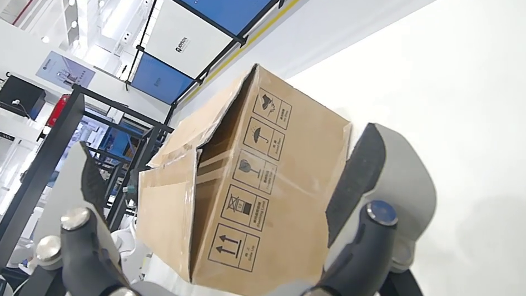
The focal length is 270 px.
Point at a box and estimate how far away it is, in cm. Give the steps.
Pixel: (234, 193)
Edge pixels: (218, 289), (263, 68)
Apparent size = √((263 - 218)² + (289 - 68)²) = 226 px
Real size ≈ 22.6 cm
Distance from the camera = focal length · real size / apparent size = 270 · 22.6 / 226 = 27.0 cm
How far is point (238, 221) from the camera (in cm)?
26.5
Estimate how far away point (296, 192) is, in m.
0.30
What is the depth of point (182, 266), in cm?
25.4
